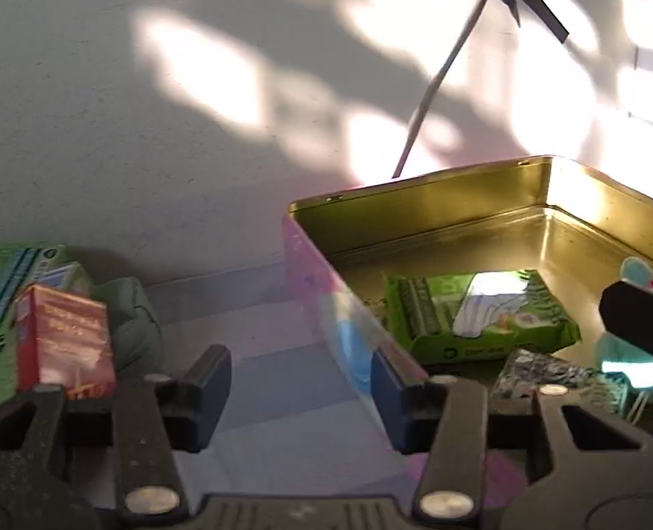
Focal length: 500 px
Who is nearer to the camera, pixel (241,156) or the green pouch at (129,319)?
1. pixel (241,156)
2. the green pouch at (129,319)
2. the green pouch at (129,319)

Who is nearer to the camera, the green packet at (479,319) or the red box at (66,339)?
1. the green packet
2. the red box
2. the red box

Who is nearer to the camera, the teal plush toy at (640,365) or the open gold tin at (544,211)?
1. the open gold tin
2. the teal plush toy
2. the teal plush toy

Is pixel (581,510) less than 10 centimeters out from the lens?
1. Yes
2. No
1. Yes

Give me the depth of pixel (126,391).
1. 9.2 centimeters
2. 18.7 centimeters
1. 9.2 centimeters

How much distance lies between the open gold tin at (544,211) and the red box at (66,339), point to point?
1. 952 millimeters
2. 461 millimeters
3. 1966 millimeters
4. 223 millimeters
2. 461 millimeters

